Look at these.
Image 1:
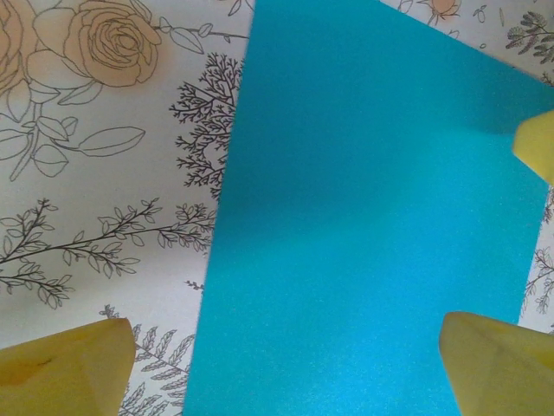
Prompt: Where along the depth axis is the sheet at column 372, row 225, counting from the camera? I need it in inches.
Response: 6.0 in

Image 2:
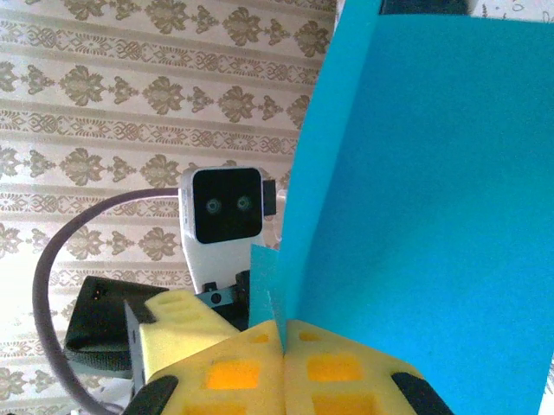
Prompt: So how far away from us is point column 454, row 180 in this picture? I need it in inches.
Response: 5.7 in

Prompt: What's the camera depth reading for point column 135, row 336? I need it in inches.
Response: 4.9 in

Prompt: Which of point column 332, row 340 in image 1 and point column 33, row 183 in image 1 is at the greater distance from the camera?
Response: point column 332, row 340 in image 1

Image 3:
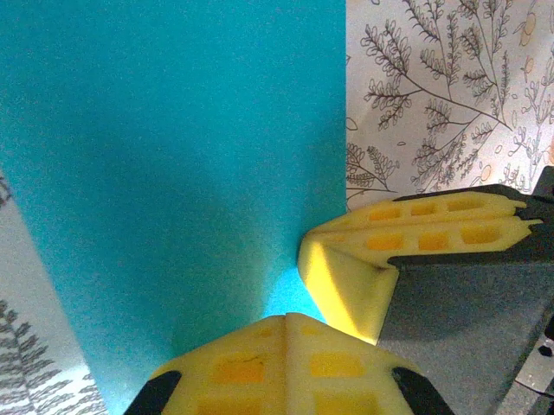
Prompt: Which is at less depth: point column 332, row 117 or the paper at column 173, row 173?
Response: the paper at column 173, row 173

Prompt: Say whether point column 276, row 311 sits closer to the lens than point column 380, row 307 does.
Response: no

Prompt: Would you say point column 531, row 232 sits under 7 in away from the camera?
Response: yes

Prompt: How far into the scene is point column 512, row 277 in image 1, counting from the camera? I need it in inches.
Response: 7.7 in

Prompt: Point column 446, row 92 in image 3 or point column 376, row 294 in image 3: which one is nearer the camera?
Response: point column 376, row 294 in image 3

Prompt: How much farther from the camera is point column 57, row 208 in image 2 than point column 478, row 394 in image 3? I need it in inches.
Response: 20.5 in

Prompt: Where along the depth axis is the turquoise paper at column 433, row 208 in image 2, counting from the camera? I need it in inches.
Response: 5.7 in

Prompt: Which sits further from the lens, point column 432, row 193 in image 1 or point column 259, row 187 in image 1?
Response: point column 432, row 193 in image 1

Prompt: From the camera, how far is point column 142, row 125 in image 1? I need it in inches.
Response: 4.4 in

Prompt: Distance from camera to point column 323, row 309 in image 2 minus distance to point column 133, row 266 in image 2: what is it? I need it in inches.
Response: -19.9 in

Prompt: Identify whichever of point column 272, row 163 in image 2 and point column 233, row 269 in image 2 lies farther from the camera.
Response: point column 272, row 163 in image 2

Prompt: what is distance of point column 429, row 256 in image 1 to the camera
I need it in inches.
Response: 6.6 in

